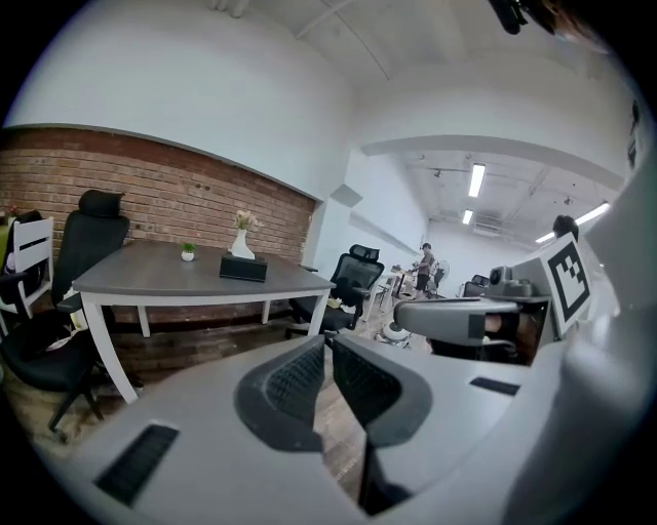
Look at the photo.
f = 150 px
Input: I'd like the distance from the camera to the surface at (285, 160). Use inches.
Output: Looks like 46.1 inches.
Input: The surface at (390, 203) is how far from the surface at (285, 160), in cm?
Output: Best guess: 228.7 centimeters.
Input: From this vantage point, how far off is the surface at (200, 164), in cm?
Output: Roughly 81.2 centimeters.
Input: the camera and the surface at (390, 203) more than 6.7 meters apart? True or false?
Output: False.
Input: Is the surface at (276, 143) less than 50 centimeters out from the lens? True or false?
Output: False.
